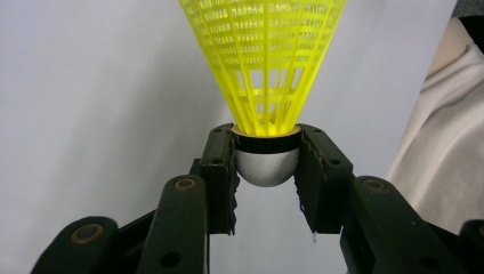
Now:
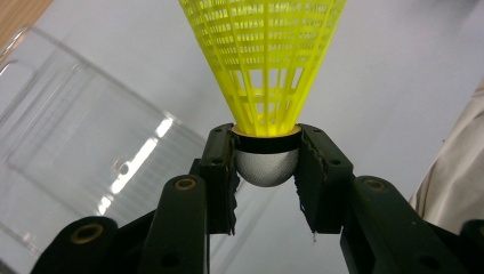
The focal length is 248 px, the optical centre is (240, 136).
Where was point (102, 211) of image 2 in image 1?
out of view
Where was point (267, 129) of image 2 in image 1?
moved
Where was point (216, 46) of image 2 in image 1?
moved
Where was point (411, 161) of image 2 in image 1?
hidden
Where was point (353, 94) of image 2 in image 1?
hidden
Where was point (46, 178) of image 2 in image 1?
out of view
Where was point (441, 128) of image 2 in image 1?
[377, 166]
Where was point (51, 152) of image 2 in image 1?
out of view
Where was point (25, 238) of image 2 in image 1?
out of view
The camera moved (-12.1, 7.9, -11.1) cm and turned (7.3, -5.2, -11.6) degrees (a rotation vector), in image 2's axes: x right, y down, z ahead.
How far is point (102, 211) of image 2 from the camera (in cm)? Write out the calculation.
Match in image 1: out of view, so can't triangulate
Depth: about 27.9 cm
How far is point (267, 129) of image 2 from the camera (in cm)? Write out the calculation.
Match in image 1: it moved, so can't triangulate
Depth: about 9.2 cm
